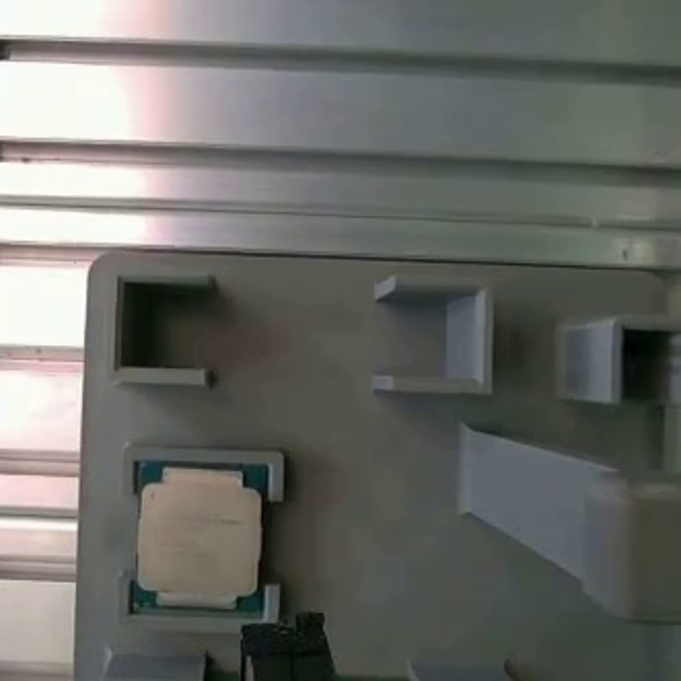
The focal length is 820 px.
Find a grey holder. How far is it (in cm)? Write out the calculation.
Location: (655, 546)
Edges: (586, 591), (613, 471)
Size in pixels = sqrt((613 - 586)^2 + (591 - 471)^2) = 123 px
Real size ≈ 2.7 cm
Distance = focal length * real size / size in pixels = 820 * 2.7 / 123 = 18.0 cm
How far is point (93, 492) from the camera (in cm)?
30.4
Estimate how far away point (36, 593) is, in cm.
31.0
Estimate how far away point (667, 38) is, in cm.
31.5
